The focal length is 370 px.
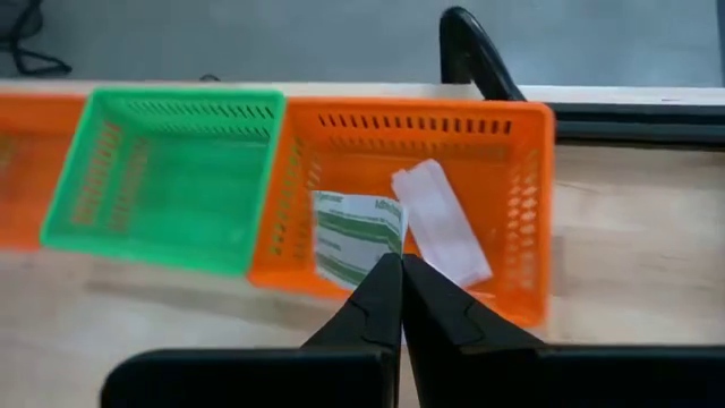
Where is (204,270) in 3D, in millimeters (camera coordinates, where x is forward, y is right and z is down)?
(202, -91, 37)

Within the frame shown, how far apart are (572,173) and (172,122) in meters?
0.283

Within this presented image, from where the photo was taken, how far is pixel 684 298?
20.3 centimetres

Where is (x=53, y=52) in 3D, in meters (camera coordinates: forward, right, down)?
(1.643, -1.422, -0.681)

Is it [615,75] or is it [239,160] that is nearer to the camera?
[239,160]

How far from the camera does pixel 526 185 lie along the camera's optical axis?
205 millimetres

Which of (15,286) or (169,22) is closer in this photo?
(15,286)

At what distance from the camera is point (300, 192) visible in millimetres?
240

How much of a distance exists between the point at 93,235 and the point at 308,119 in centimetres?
17.7

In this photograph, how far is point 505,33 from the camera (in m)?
1.184

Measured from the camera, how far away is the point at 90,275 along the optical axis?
290 millimetres

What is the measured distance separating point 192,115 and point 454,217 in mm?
195

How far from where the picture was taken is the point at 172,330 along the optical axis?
0.862ft

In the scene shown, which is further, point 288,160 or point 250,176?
point 250,176

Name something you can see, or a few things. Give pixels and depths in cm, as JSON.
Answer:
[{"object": "orange end basket", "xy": [529, 204], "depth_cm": 19.7}, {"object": "plain white packet", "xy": [441, 221], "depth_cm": 23.0}]

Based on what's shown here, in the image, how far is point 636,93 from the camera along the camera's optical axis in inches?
9.31

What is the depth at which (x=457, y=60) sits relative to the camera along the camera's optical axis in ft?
0.827

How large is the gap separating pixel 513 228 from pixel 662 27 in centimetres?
127.4
